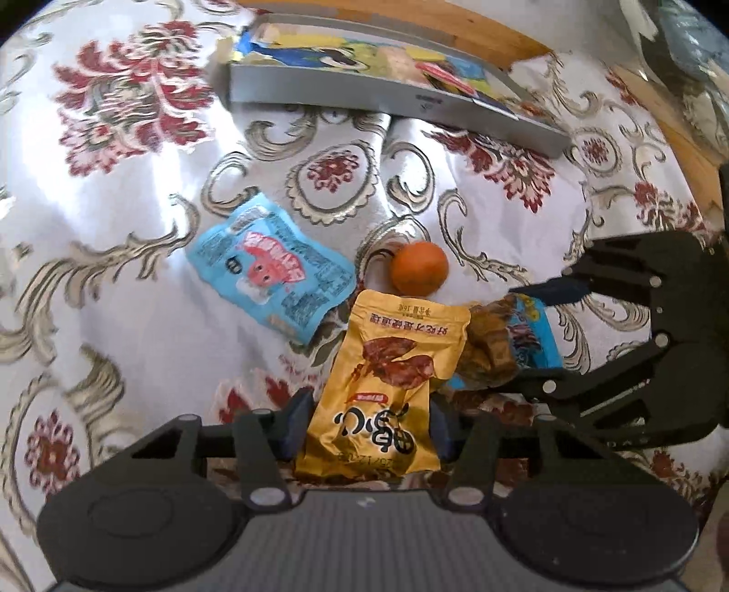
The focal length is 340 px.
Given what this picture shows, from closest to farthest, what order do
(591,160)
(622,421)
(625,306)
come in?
(622,421) < (625,306) < (591,160)

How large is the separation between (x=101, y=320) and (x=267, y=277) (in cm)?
9.4

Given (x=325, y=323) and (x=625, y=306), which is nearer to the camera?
(x=325, y=323)

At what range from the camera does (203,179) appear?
0.211m

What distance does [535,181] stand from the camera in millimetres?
272

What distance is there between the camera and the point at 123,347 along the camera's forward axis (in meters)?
0.124

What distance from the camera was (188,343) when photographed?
0.151 m

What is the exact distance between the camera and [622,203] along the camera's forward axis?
11.52 inches

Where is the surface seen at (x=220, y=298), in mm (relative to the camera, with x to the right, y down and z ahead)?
(-82, -10, 177)

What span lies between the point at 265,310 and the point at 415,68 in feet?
0.951

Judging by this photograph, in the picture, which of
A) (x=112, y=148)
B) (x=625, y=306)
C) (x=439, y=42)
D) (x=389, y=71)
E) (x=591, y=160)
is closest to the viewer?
(x=112, y=148)

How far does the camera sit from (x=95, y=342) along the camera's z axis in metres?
0.112

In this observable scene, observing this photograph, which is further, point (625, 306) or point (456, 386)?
point (625, 306)

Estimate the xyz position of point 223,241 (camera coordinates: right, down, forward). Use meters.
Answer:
(-0.086, -0.045, 0.185)

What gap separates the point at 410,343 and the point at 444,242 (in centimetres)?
11.3

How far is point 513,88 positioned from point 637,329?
37.3cm

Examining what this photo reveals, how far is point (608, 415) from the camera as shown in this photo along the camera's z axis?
113mm

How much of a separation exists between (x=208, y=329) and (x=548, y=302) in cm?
20.6

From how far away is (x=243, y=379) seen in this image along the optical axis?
15.8cm

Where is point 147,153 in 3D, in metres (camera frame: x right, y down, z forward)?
(-0.154, -0.114, 0.179)

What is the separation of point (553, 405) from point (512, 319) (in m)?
0.060

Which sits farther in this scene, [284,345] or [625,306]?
[625,306]

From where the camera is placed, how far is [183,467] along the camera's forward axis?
6.3 cm
